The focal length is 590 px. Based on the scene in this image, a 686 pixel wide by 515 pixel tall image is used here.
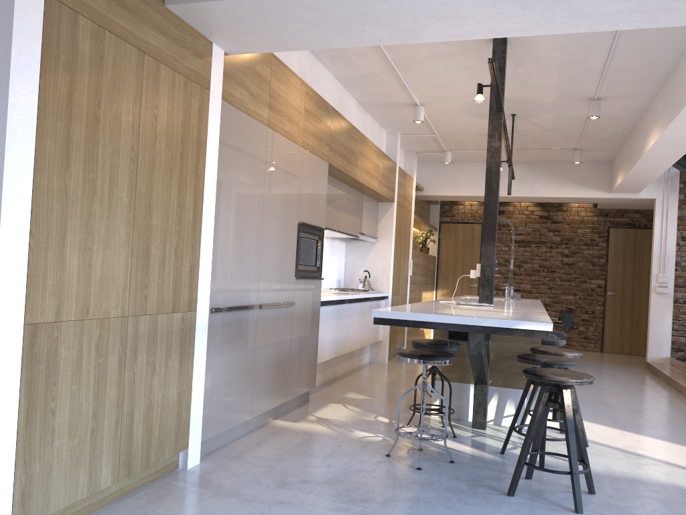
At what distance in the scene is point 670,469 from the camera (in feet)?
11.9

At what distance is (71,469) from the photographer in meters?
2.31

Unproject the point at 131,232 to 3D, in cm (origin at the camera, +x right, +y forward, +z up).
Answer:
(-92, 259, 15)

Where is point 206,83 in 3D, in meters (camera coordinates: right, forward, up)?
(-0.71, 3.10, 0.95)

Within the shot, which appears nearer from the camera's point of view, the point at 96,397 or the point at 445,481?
the point at 96,397

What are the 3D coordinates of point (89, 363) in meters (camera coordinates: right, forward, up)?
(-1.02, 2.38, -0.39)

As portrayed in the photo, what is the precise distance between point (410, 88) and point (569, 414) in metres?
3.66

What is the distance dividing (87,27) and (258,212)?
165 centimetres

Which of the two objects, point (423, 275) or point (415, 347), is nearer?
point (415, 347)

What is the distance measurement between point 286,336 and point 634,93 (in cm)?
388

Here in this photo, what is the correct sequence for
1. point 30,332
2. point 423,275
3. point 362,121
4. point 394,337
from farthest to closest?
point 423,275 > point 394,337 > point 362,121 > point 30,332

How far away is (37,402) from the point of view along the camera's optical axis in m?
2.14

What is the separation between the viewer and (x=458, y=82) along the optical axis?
5388 millimetres

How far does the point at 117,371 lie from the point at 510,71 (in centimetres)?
404

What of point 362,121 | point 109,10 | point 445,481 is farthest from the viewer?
point 362,121

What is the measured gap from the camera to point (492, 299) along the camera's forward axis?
4317mm

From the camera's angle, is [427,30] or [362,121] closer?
[427,30]

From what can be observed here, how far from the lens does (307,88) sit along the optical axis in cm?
444

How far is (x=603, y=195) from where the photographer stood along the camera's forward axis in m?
8.41

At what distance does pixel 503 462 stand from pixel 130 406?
2.18 m

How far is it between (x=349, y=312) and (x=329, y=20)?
3.54 metres

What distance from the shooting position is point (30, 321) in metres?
2.09

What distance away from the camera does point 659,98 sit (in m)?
5.26
